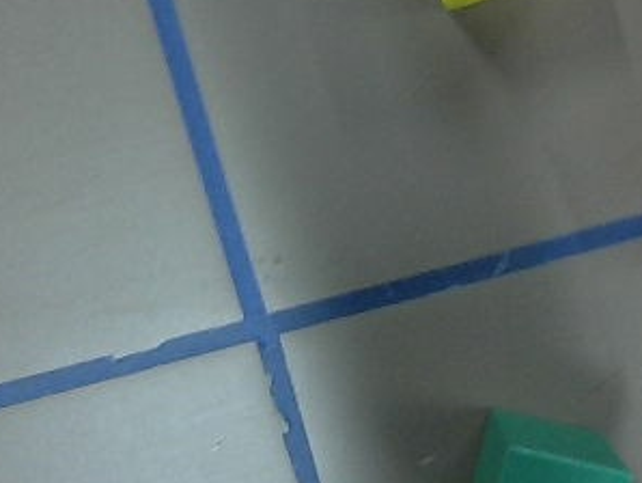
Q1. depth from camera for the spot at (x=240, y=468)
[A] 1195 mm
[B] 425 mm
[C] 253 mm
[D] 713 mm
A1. [B] 425 mm

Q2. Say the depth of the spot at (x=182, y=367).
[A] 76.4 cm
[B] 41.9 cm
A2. [B] 41.9 cm

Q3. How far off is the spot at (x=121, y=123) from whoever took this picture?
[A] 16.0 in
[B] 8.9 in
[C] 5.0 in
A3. [A] 16.0 in

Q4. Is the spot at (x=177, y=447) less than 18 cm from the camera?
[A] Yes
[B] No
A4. [B] No

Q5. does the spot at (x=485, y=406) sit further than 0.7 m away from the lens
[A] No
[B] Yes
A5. [A] No

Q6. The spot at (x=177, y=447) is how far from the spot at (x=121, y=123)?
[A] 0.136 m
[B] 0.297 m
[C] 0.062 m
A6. [A] 0.136 m

